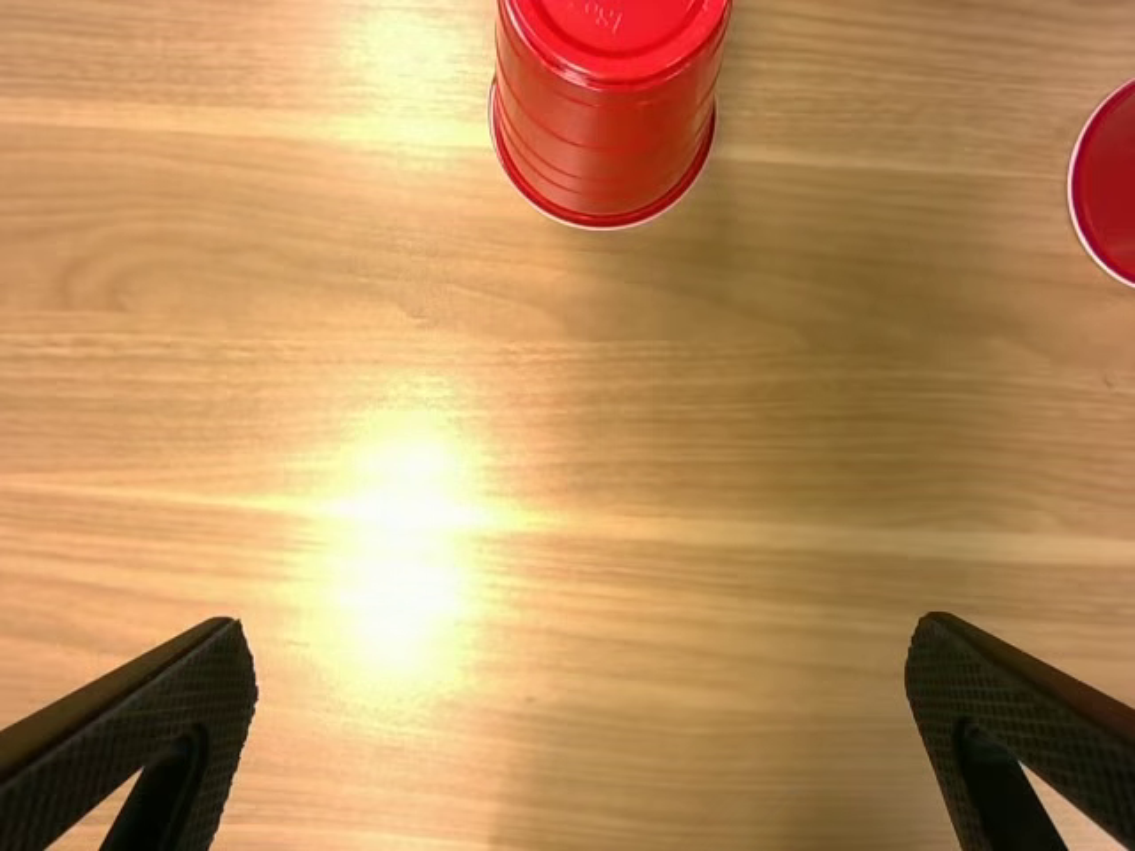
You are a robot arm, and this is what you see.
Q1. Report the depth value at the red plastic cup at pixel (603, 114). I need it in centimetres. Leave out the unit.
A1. 19.9

